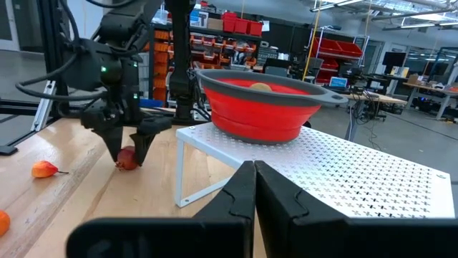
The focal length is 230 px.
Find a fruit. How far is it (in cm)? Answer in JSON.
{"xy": [126, 163], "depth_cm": 45.6}
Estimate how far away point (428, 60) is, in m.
4.917
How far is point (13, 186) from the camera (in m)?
0.379
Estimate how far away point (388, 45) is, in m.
5.013
